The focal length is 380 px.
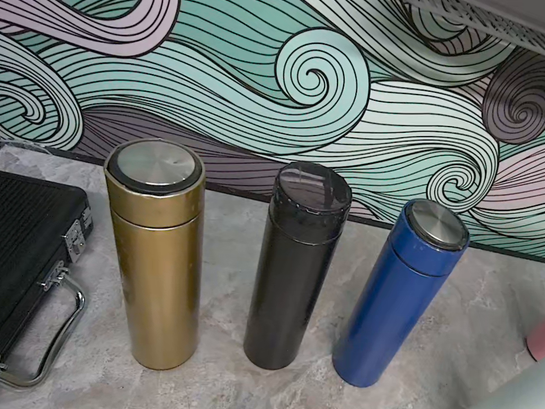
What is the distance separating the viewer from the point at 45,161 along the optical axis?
62.1 centimetres

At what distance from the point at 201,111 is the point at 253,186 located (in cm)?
13.7

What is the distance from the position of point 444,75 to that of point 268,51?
0.250m

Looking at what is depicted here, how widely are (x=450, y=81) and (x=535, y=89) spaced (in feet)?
0.438

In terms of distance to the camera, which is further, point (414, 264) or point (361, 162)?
point (361, 162)

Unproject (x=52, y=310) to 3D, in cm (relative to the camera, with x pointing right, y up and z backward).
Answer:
(-22.5, -10.8, -44.9)

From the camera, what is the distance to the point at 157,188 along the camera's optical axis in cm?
27.7

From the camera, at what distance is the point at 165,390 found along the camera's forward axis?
397 millimetres

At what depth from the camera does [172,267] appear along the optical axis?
0.318 meters

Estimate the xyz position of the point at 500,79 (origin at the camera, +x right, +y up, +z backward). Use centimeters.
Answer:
(33.4, 17.3, -51.6)

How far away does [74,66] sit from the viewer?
59.4cm

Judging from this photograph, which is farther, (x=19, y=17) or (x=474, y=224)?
(x=474, y=224)

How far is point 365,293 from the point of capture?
361mm

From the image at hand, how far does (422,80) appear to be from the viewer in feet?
1.761

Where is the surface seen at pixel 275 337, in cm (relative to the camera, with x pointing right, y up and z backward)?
(0.5, -12.8, -38.4)

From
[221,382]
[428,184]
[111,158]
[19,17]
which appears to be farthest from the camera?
[428,184]

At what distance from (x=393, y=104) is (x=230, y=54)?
0.239 meters

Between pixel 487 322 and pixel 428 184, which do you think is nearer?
pixel 487 322

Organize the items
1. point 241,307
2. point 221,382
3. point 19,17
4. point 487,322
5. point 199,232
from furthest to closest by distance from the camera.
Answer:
point 19,17 > point 487,322 > point 241,307 > point 221,382 > point 199,232

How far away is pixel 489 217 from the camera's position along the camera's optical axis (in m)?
0.652

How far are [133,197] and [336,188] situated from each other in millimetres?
144

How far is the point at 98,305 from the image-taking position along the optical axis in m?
0.461

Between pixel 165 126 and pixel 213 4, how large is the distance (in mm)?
185
